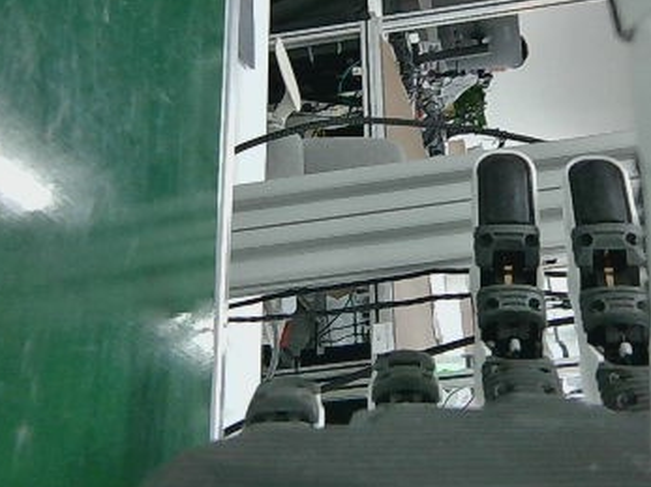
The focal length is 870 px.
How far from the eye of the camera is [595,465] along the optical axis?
0.278 feet

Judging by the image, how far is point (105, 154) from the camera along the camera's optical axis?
0.261 m

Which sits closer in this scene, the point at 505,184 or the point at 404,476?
the point at 404,476

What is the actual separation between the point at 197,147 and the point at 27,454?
155 millimetres

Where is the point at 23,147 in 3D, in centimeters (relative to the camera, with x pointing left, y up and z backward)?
(7.3, 2.4, -21.9)

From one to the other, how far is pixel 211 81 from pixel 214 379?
0.396 ft

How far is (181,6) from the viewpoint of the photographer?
1.103ft

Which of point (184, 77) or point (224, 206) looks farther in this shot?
point (224, 206)

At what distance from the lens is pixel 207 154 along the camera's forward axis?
0.346m

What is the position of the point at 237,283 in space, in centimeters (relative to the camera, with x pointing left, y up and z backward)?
(4.8, -2.2, -49.5)

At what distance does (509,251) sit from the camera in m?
0.215

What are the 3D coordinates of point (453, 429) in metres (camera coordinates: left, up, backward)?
(-0.014, -0.020, -0.096)

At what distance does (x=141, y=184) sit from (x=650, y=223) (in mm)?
227

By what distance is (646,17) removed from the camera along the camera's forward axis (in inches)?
2.93

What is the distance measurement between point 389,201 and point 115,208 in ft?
0.789

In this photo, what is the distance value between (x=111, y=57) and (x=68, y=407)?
0.107 meters

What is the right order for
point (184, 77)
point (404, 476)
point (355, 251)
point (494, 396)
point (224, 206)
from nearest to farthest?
point (404, 476) < point (494, 396) < point (184, 77) < point (224, 206) < point (355, 251)

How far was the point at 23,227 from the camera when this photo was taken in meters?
0.216

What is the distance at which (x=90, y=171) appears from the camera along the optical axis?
0.251 metres

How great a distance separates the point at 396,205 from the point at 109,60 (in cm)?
23.8

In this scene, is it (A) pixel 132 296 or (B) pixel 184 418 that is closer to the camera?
(A) pixel 132 296

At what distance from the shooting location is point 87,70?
25.5 cm

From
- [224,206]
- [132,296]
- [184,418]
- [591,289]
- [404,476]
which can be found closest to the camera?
[404,476]
